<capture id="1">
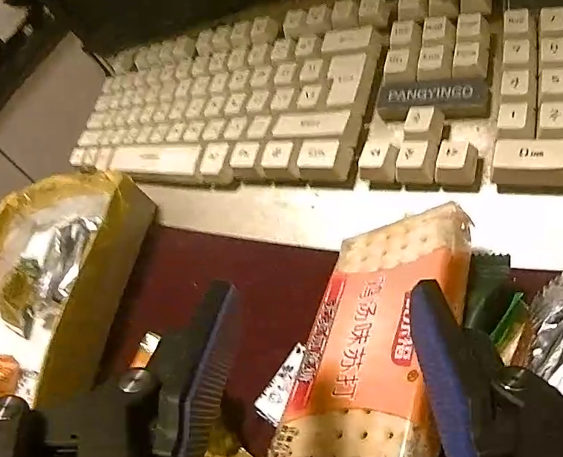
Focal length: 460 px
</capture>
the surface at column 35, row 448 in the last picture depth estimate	2.8 inches
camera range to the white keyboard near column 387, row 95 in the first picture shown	8.7 inches
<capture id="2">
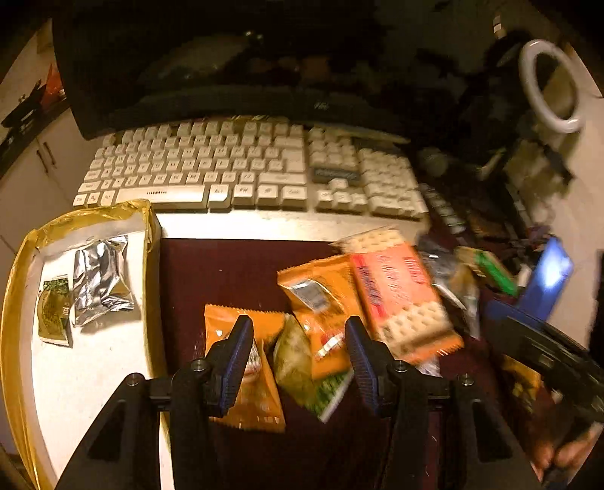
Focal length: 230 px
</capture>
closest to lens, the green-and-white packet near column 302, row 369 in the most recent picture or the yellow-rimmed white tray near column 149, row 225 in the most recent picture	the green-and-white packet
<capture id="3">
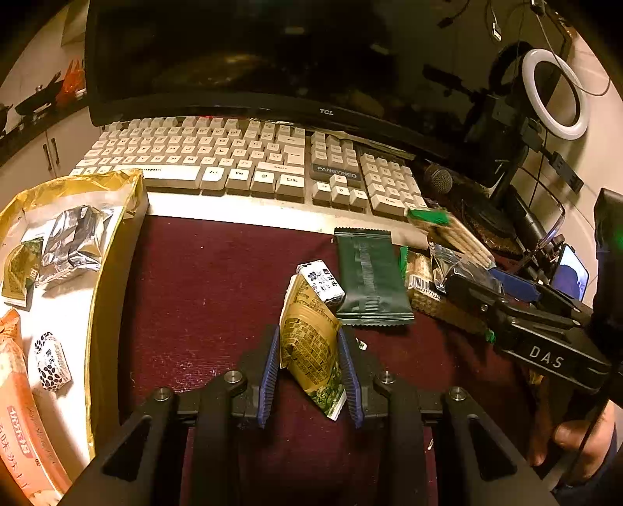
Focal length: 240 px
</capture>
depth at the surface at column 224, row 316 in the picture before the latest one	6.2 inches
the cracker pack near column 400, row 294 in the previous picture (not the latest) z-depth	6.2 inches
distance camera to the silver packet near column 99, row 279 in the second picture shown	5.4 inches
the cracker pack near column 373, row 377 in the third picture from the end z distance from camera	5.2 inches
